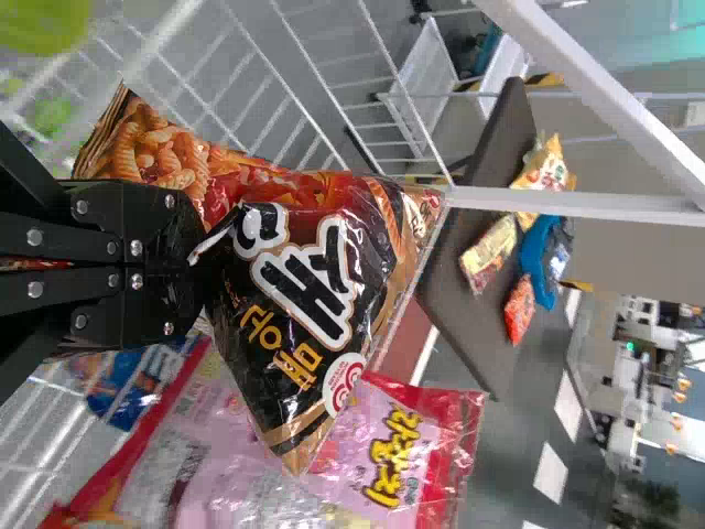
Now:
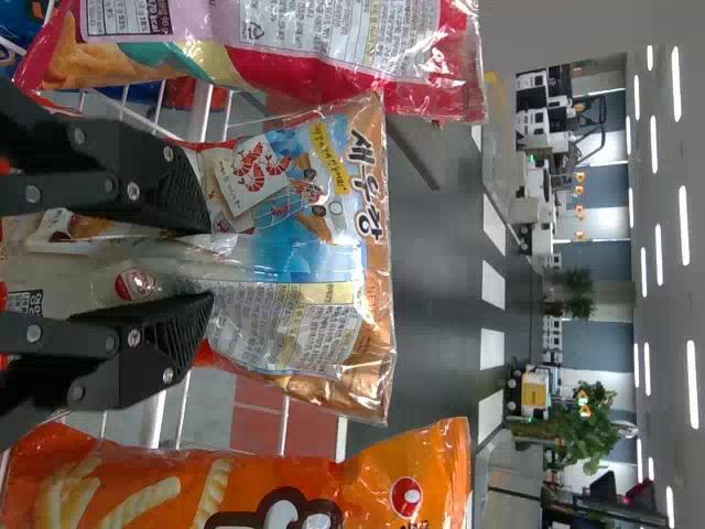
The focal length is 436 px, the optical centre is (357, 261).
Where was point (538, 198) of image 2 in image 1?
[626, 392]
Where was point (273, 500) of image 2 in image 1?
out of view
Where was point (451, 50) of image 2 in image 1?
out of view
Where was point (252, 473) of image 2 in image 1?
out of view
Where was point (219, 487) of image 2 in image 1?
out of view
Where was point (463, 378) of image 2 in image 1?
out of view
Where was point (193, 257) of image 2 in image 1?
out of view
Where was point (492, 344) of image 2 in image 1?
out of view
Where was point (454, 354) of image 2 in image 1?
out of view
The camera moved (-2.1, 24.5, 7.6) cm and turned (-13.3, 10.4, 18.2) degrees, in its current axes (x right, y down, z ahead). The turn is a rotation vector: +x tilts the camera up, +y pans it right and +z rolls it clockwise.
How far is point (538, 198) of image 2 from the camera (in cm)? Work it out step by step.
Match in image 1: (626, 392)
Lens distortion: small
With the camera's turn undone = (626, 392) rotated by (13.3, -10.4, -18.2) degrees = (532, 214)
Shift in y = 214 − 198 = 16 px
Pixels from centre = 214 − 261 = -47 px
Depth = (focal length × move down − pixels from centre × move ahead) ÷ shift = (436 × 24.5 − (-47) × 7.6) ÷ 16 = (10682 − (-357.2)) ÷ 16 = 11039.2 ÷ 16 = 690.0 cm
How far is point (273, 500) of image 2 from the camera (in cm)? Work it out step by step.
Match in image 1: out of view, so can't triangulate
Depth by eye ≈ 17.2 cm
